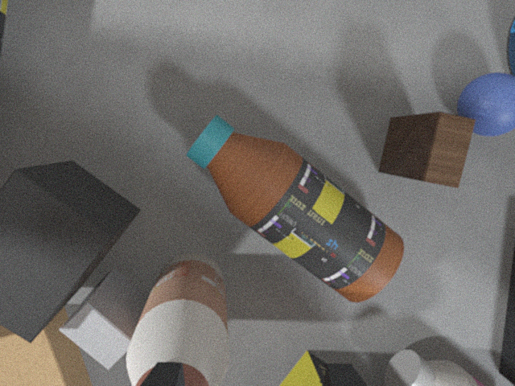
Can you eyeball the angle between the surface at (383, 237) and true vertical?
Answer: 47°
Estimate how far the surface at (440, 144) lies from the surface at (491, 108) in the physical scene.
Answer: 5.6 cm
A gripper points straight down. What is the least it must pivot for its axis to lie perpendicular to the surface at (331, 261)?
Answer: 26°
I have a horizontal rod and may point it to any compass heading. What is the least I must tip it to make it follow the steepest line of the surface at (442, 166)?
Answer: 0°
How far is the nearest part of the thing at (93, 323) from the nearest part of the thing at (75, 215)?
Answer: 0.6 cm
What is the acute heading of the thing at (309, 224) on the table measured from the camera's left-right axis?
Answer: 38°
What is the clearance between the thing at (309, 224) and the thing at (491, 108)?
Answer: 8.3 cm
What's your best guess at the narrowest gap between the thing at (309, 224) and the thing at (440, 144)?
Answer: 2.7 cm
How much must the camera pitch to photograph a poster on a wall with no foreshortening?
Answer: 80°
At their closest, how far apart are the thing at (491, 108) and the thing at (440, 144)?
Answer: 2.0 cm
